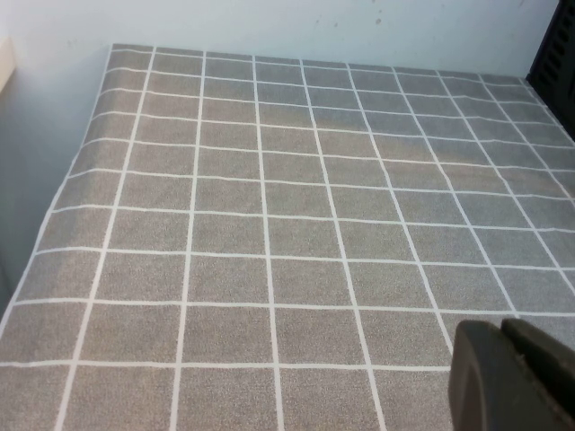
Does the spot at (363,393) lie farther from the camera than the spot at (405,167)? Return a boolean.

false

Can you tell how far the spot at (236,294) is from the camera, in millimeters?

318 mm

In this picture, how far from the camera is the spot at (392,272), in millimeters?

348 mm

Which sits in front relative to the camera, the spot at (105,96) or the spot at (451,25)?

the spot at (105,96)

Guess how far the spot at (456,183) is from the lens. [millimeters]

432 mm

